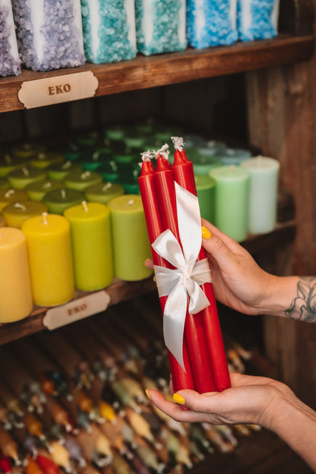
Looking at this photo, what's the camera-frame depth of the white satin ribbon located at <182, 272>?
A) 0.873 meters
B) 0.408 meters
A
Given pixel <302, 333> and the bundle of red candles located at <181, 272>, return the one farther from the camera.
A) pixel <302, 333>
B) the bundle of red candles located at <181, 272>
A
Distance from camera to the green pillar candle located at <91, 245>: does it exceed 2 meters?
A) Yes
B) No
B
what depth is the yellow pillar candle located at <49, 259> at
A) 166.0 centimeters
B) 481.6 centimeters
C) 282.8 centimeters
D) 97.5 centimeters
D
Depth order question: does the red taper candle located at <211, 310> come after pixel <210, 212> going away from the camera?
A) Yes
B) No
B
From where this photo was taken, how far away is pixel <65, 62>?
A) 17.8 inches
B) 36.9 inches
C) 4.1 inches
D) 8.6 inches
B
